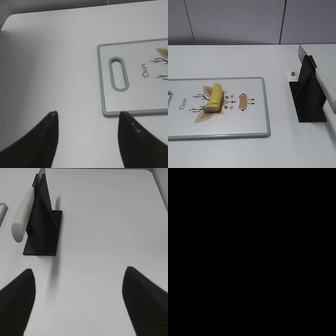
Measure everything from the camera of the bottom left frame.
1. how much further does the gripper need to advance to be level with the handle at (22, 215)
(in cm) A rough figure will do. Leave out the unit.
18
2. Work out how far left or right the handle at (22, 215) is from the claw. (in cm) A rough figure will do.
9 to the left
